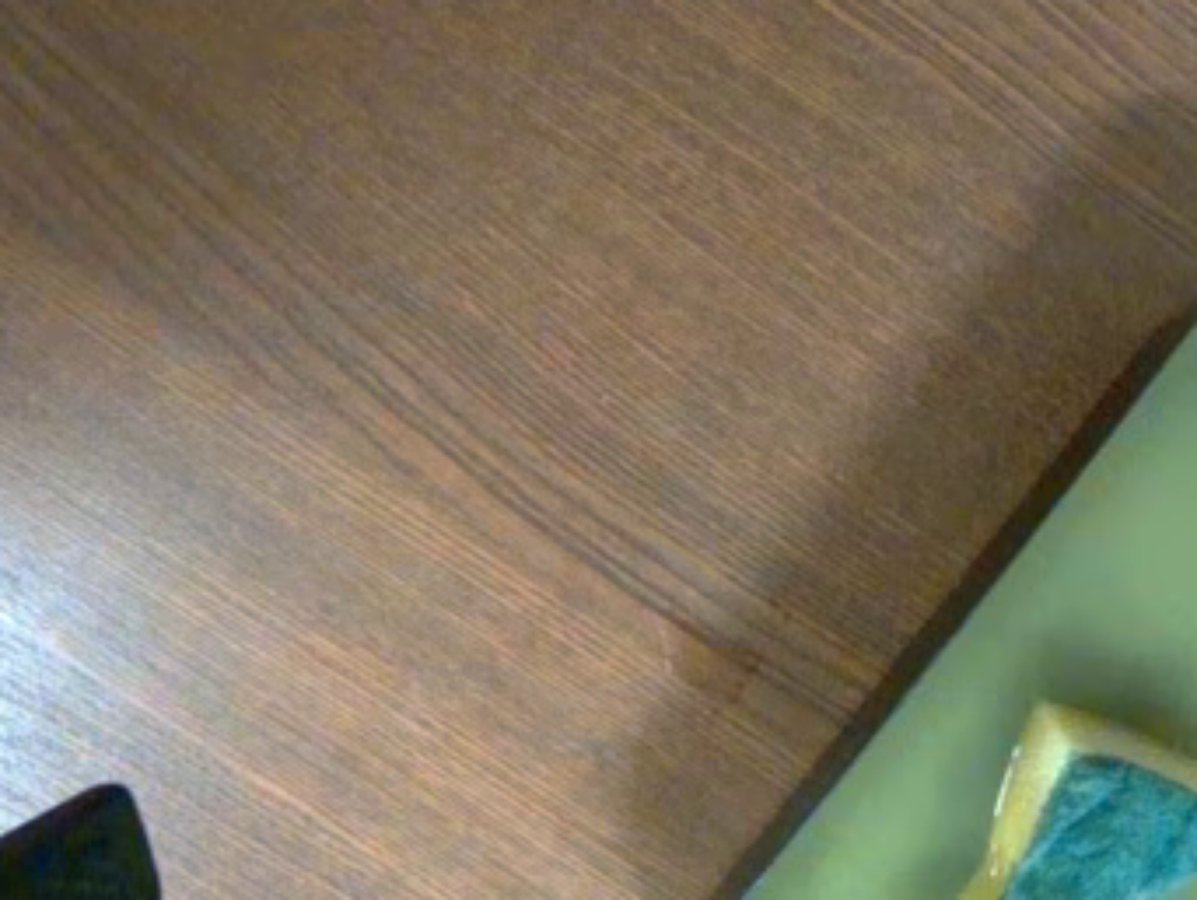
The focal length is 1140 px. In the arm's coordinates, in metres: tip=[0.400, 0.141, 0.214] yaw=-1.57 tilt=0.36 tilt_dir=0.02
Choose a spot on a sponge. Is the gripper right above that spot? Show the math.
Sponge: at (1118, 817)
Where the gripper would land: (724, 488)
Gap right in the picture ≈ 0.103 m
Gap up in the picture ≈ -0.081 m
Picture right, in the arm's axes = (cos(yaw), sin(yaw)) = (cos(-1.57), sin(-1.57)) = (0.001, -1.000)
Picture up, in the arm's axes = (-sin(yaw), cos(yaw)) = (1.000, 0.001)
Move = gap right * picture right + gap up * picture up = 0.103 * (0.001, -1.000) + (-0.081) * (1.000, 0.001) = (-0.081, -0.103) m
Goal = tip + move = (0.400, 0.141) + (-0.081, -0.103) = (0.319, 0.038) m
Length of the move = sqrt((-0.081)^2 + (-0.103)^2) = 0.131 m
Lined up (within 0.02 m)? 0.131 >= 0.02, so no
